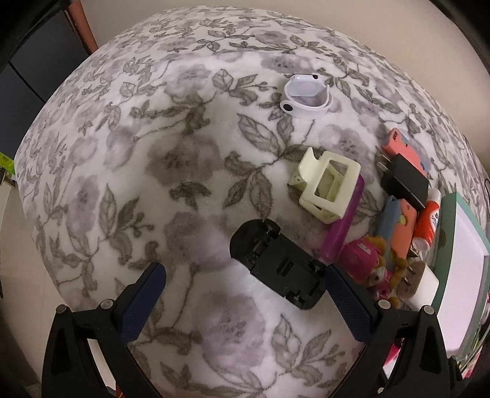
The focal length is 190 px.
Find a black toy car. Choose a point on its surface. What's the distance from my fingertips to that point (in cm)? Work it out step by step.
Where the fingertips would meet: pixel (244, 259), depth ~ 13.1 cm
Black toy car: pixel (277, 263), depth ~ 11.9 cm
Forward = object depth - fingertip depth = 11.9 - 13.1 = -1.2 cm
Right of the fingertips ~ 2.2 cm
Down from the fingertips ~ 0.0 cm
Distance = sqrt(forward**2 + right**2 + down**2) = sqrt((-1.2)**2 + 2.2**2 + 0.0**2) = 2.5 cm
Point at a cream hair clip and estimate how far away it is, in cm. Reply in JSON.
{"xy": [327, 188], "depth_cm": 15.5}
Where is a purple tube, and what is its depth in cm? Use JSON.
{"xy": [342, 223], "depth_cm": 13.6}
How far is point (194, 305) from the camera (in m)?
0.133
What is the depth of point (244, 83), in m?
0.185
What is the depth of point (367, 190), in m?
0.156
